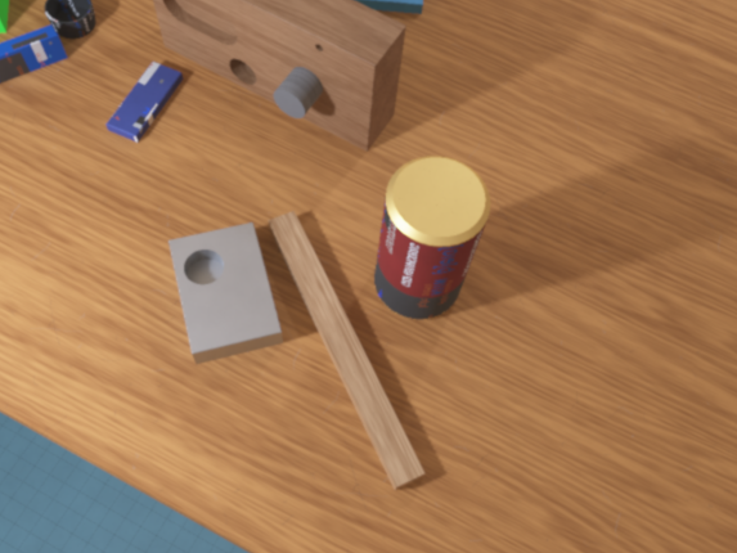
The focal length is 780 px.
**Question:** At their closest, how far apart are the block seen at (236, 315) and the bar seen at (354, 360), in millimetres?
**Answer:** 12

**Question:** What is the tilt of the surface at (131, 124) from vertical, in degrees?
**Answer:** 90

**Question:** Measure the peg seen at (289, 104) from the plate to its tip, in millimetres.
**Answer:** 26

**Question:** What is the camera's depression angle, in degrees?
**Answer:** 63

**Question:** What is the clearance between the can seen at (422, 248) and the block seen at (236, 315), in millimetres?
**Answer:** 77

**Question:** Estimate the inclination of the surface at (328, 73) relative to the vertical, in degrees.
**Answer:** 0

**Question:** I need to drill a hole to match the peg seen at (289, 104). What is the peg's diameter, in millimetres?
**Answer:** 29

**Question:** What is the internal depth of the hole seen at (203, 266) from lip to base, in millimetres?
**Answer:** 15

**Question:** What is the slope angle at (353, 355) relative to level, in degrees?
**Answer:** 0

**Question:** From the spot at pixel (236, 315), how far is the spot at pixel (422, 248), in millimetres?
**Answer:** 151

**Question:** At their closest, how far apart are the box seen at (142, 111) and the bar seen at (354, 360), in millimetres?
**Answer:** 133

